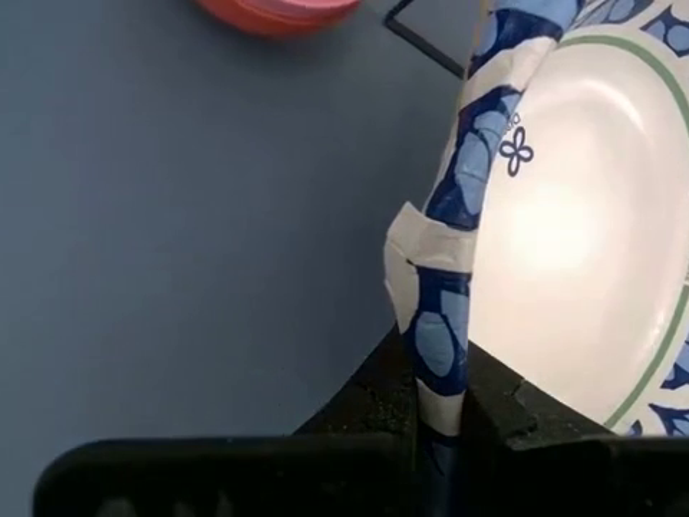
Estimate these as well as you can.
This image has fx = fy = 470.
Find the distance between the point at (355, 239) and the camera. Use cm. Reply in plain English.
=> Judging by eye, the point at (355, 239) is 40.6 centimeters from the camera.
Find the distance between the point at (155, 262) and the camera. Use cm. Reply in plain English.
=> Judging by eye, the point at (155, 262) is 32.9 centimeters from the camera.
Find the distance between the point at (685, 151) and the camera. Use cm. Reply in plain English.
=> Judging by eye, the point at (685, 151) is 16.2 centimeters from the camera.
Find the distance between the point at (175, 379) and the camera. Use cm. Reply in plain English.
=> Judging by eye, the point at (175, 379) is 33.1 centimeters from the camera.
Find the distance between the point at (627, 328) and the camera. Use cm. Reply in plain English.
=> Judging by eye, the point at (627, 328) is 17.3 centimeters from the camera.
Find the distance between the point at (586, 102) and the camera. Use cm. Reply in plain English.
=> Judging by eye, the point at (586, 102) is 14.8 centimeters from the camera.
